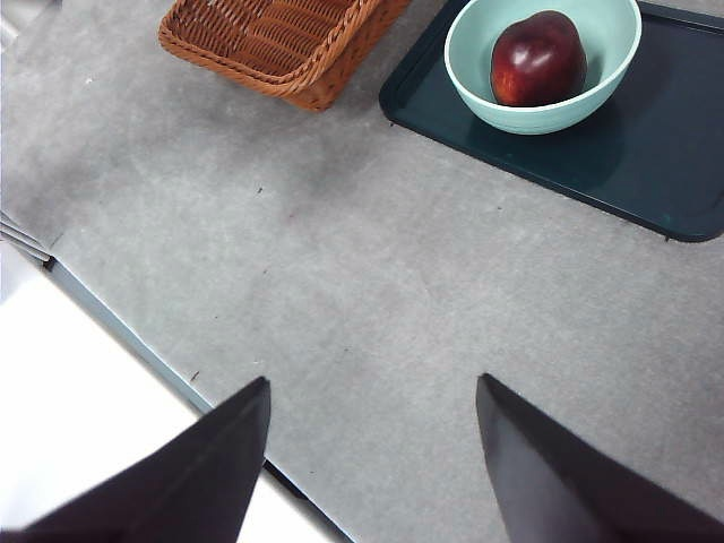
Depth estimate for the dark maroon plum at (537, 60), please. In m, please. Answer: 0.323
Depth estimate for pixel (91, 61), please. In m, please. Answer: 0.585
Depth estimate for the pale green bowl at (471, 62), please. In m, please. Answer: 0.367
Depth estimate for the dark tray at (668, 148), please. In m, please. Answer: 0.330
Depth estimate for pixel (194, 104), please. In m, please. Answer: 0.499
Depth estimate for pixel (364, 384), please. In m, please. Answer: 0.332
